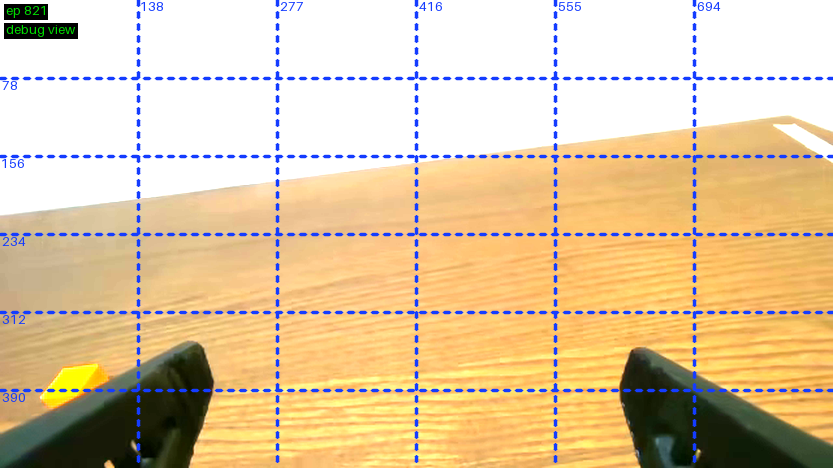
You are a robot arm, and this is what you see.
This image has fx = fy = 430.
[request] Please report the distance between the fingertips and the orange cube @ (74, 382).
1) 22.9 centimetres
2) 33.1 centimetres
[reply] 2)
